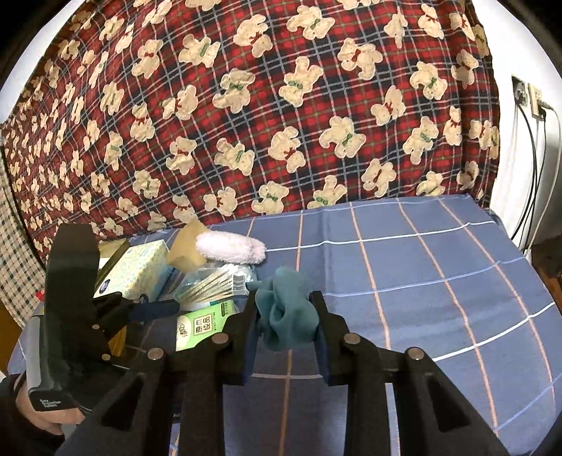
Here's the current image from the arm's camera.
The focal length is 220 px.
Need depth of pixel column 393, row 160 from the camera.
~32.5 centimetres
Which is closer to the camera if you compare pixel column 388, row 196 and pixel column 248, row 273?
Pixel column 248, row 273
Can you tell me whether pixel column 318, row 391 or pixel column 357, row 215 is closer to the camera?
Pixel column 318, row 391
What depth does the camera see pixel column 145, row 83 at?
~24.1 centimetres
